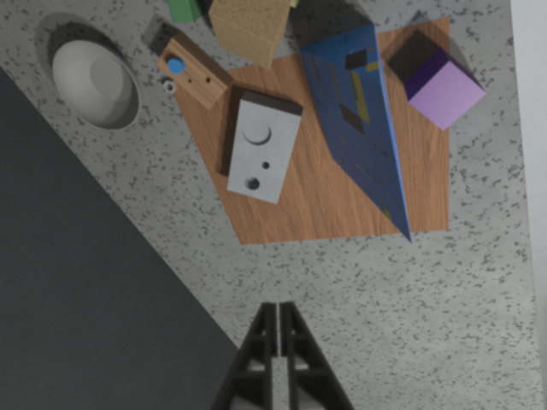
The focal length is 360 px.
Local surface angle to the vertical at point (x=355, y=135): 25°
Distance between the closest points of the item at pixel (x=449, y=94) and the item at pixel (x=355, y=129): 1.7 centimeters
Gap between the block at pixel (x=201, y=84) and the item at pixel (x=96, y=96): 2.9 centimeters
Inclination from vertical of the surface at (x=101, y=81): 90°
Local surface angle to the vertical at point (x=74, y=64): 50°
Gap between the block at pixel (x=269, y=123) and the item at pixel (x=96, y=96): 10.9 centimeters
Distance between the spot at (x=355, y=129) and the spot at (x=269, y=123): 12.2 centimeters
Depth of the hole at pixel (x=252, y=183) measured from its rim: 1.3 centimeters
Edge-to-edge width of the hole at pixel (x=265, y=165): 1.0 centimeters
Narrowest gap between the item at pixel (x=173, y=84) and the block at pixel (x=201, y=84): 1.5 centimeters
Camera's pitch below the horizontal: 50°
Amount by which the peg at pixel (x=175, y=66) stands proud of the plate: 0.9 centimeters
